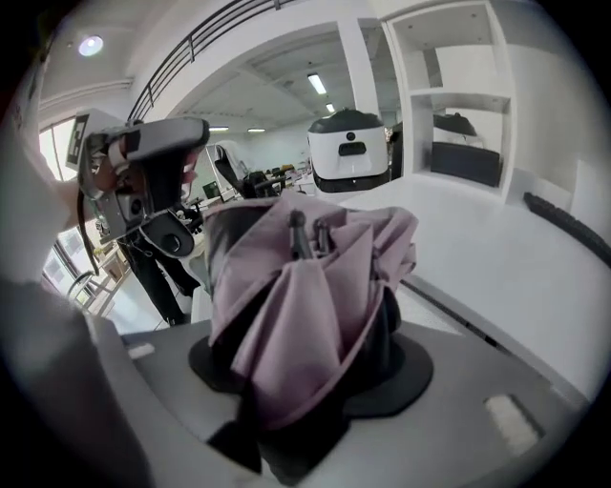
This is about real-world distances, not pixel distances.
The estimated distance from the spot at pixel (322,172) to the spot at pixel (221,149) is 89 centimeters.
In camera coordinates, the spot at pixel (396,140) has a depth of 94 centimeters.
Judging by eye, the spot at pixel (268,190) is 104 centimeters from the camera.
